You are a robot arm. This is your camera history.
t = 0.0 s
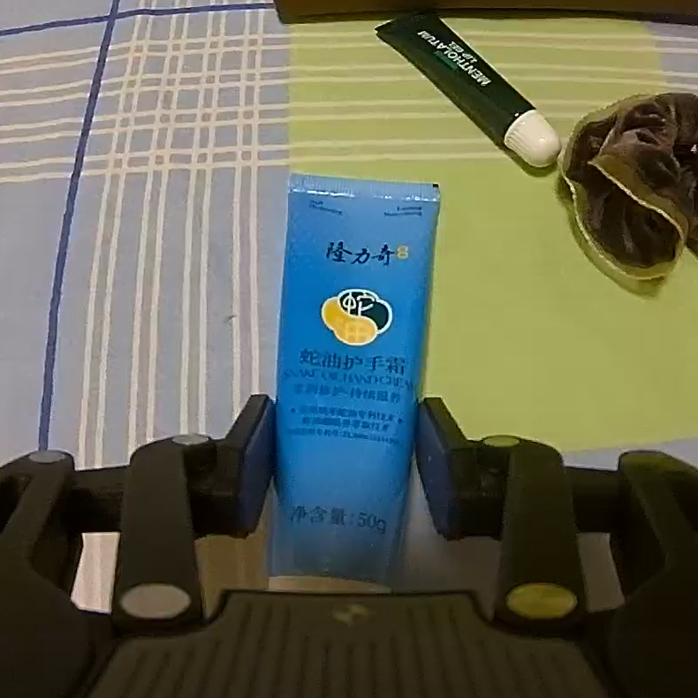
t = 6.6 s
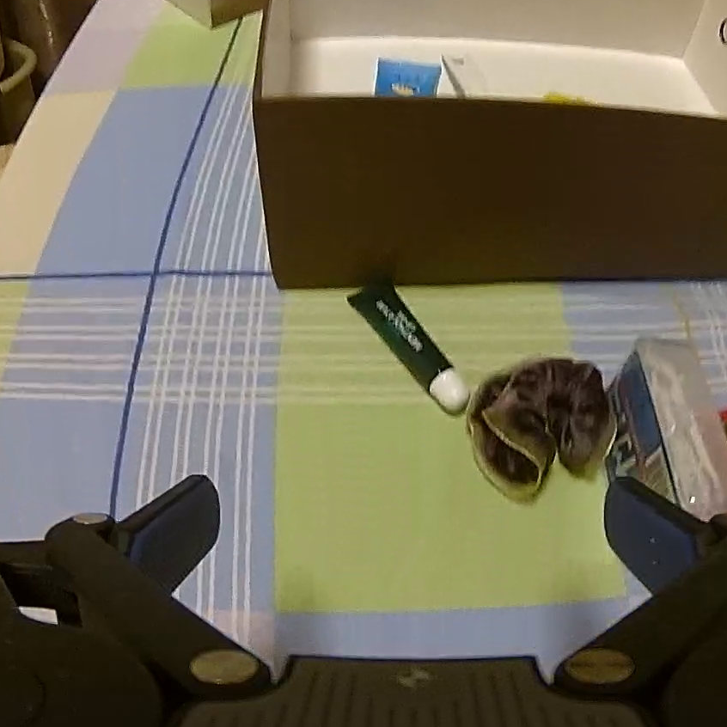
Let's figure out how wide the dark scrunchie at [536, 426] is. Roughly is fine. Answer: 0.06 metres.
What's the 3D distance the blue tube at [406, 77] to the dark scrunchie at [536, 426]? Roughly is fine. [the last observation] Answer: 0.28 metres.
